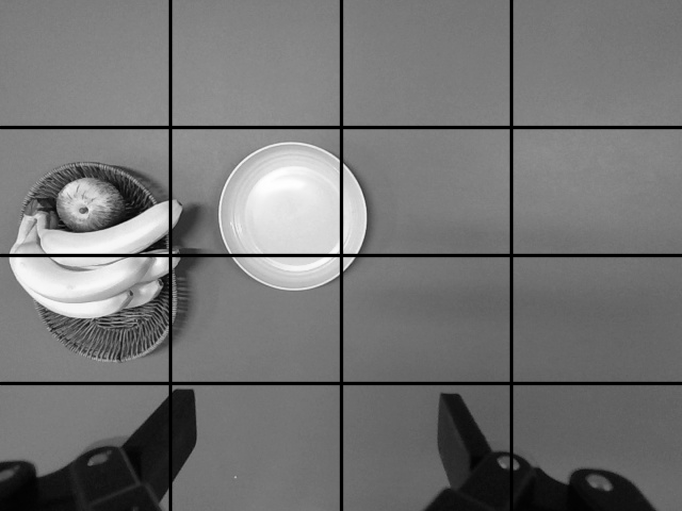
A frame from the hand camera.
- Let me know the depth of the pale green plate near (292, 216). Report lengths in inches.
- 22.5 in
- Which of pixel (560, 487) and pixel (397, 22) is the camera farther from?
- Pixel (397, 22)
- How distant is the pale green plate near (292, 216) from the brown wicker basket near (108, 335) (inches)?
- 12.8 in
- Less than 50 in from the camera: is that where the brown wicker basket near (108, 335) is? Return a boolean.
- True
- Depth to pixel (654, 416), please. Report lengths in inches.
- 24.5 in
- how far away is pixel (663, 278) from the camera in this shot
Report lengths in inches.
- 23.0 in
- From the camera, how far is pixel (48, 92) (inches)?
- 21.6 in
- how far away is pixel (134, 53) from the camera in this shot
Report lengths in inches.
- 21.2 in
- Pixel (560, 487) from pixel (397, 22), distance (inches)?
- 22.0 in
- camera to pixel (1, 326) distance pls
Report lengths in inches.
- 24.2 in
